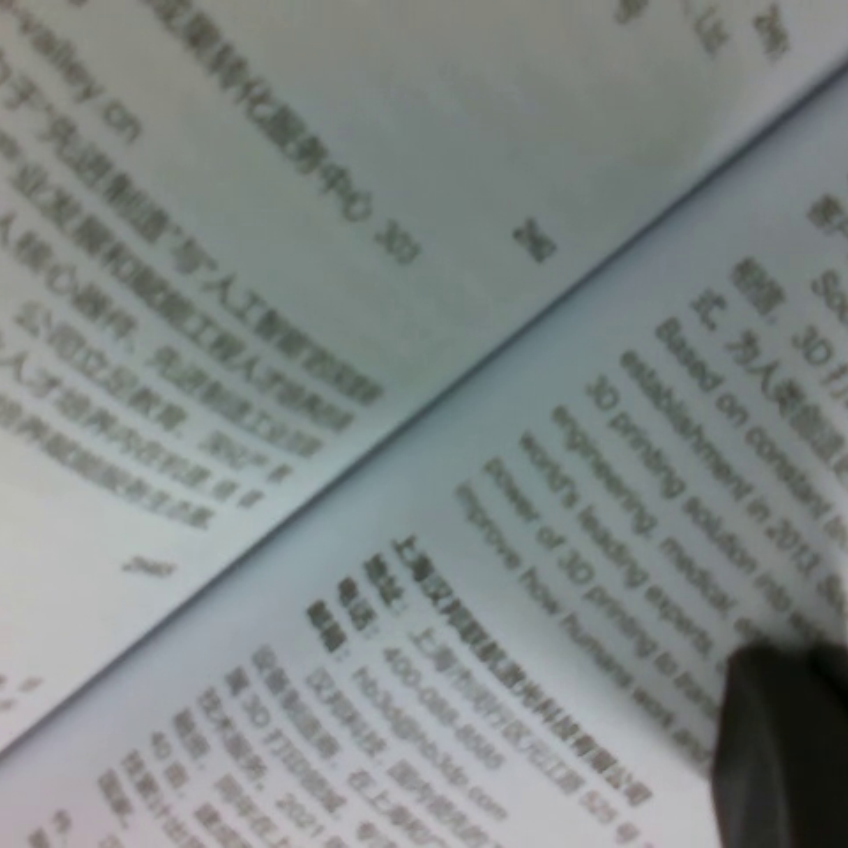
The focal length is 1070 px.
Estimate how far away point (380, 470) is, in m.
0.123
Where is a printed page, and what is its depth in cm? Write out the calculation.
Position in the image: (476, 652)
Edge pixels: (427, 417), (707, 765)
Apparent size = √((707 - 427)² + (765 - 417)²) = 447 px
Actual size ≈ 5.0 cm
Distance = focal length × actual size / apparent size = 1070 × 5.0 / 447 = 12.0 cm
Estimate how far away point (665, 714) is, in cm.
11.9
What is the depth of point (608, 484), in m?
0.119
